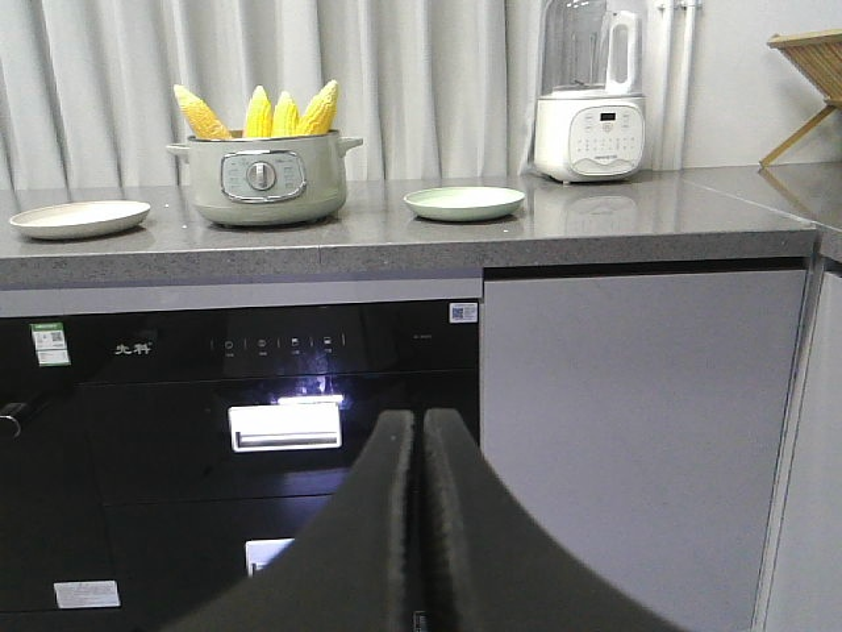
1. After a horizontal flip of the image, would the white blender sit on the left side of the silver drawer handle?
yes
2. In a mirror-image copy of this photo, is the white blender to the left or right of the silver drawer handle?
left
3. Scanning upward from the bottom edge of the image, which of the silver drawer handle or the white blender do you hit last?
the white blender
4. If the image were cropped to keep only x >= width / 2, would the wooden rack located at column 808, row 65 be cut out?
no
